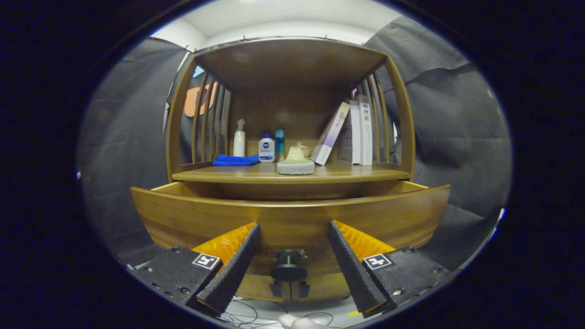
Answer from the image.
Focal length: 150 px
* **the folded blue cloth seen at (x=236, y=160) compared to point (x=289, y=130), nearer:** the folded blue cloth seen at (x=236, y=160)
* **direct distance the folded blue cloth seen at (x=236, y=160)–point (x=397, y=228):** 46.2 cm
* **the white pump bottle seen at (x=239, y=139) z-depth:** 53.0 cm
* **lens-to-point (x=397, y=228) distance:** 15.1 cm
